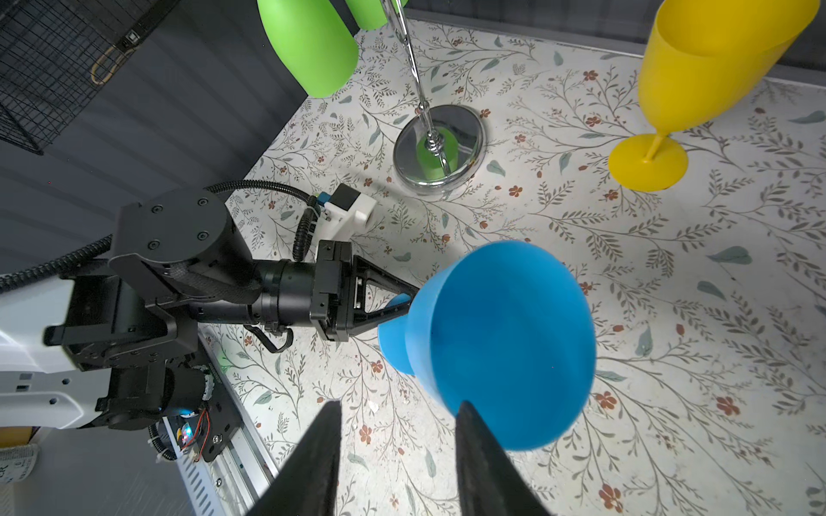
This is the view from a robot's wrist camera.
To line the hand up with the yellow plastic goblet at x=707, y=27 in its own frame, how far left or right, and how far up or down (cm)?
The sideways and vertical offset from the gripper's axis to the yellow plastic goblet at x=707, y=27 is 25.5 centimetres right and 13.3 centimetres up.
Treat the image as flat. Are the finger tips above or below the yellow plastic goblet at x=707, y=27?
In the image, the finger tips are below the yellow plastic goblet at x=707, y=27.
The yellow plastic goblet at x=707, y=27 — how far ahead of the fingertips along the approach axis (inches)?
Moving straight along its axis, the tool tip reaches the level of the yellow plastic goblet at x=707, y=27 after 8.7 inches.
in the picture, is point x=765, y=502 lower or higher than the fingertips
In the picture, point x=765, y=502 appears lower than the fingertips.
